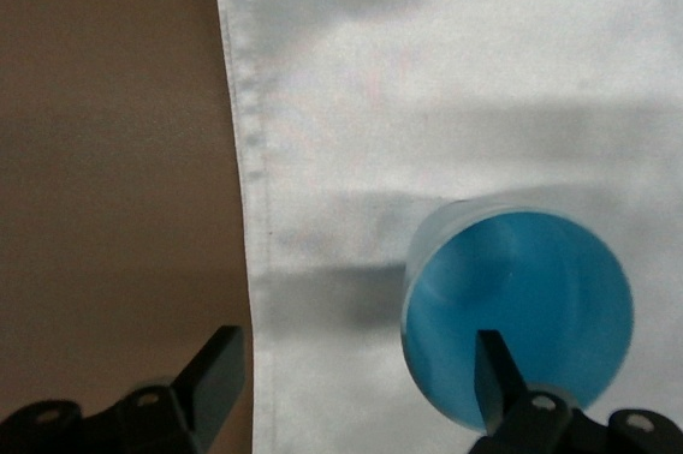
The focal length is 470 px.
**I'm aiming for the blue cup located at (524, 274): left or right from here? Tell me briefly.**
From what I can see, right.

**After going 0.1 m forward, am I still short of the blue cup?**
no

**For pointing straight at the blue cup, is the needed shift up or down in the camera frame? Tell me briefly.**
Up, toward the blue cup.

